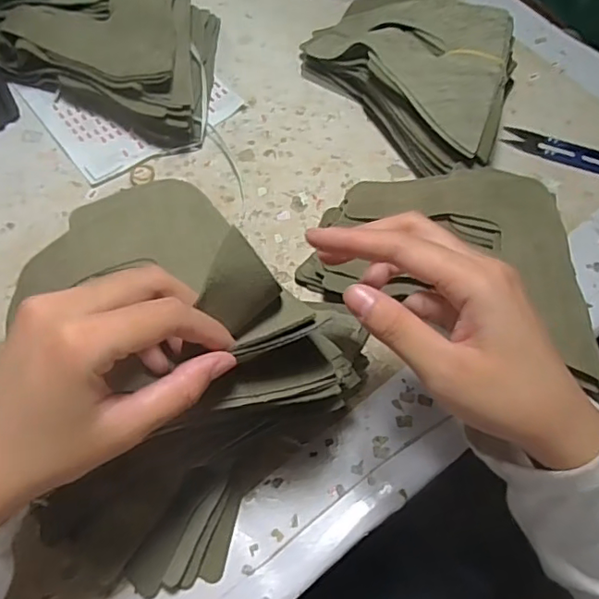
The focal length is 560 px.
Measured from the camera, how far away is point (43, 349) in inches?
8.10

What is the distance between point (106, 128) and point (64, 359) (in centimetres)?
31.6

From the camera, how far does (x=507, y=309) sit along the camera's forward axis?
9.05 inches

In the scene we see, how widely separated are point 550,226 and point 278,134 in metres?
0.23

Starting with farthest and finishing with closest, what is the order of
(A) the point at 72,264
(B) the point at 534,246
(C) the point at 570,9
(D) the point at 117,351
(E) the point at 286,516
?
(C) the point at 570,9
(B) the point at 534,246
(E) the point at 286,516
(A) the point at 72,264
(D) the point at 117,351

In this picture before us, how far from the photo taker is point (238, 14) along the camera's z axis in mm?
541

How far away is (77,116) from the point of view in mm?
471

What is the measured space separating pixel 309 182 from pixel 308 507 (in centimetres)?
24.6

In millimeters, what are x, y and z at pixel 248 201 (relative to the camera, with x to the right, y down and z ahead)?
(-40, -76, 438)

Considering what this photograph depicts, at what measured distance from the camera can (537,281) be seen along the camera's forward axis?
1.221 ft

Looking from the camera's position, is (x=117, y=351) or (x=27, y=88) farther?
(x=27, y=88)

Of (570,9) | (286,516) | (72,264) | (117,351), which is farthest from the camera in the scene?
(570,9)

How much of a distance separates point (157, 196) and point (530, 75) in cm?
38.5

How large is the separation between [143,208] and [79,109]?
222mm

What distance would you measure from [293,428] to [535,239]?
209 mm

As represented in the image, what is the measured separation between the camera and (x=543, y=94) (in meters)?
0.50

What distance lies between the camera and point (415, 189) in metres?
0.41

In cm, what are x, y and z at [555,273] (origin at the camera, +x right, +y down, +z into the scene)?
(17.4, -1.8, 37.8)

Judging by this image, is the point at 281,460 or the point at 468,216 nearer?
the point at 281,460

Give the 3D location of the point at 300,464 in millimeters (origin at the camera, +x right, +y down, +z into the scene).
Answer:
(1, 102, 348)

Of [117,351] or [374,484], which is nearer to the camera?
[117,351]

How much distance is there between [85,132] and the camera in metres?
0.46

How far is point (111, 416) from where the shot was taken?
0.22 m
